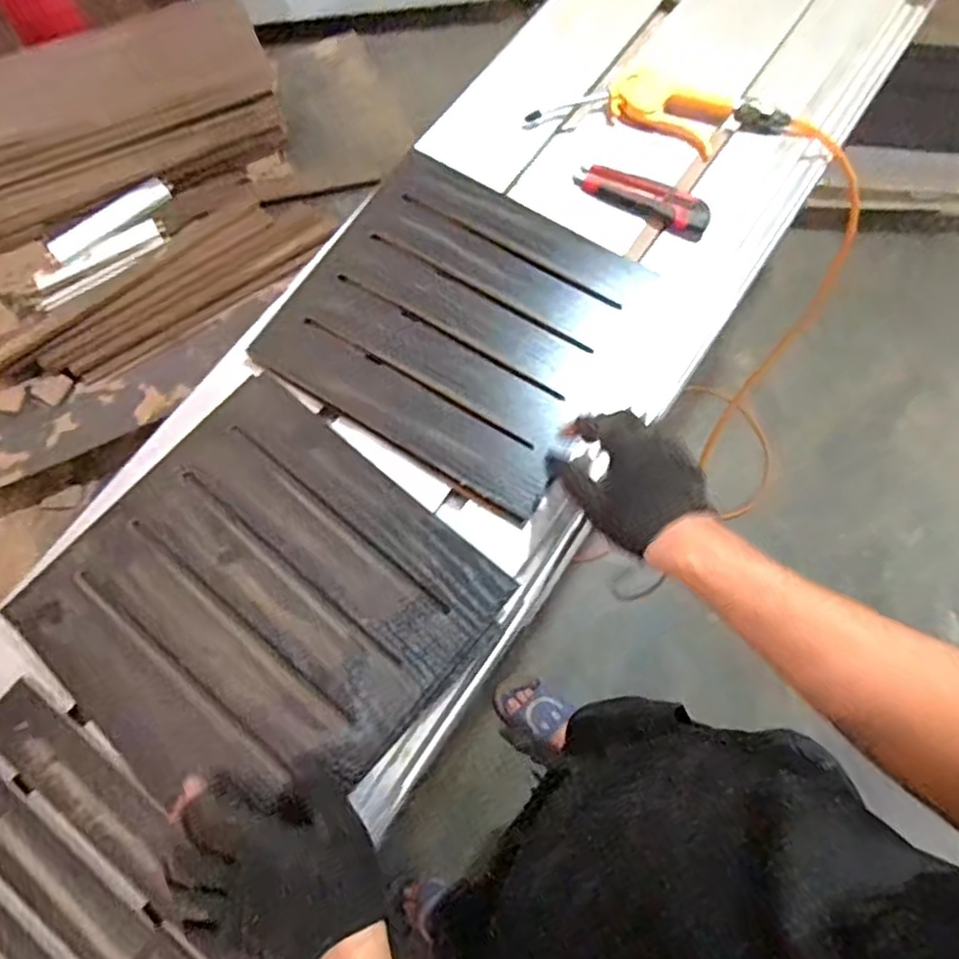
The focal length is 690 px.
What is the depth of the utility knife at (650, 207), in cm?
74.1
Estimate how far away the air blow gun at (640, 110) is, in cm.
76.7
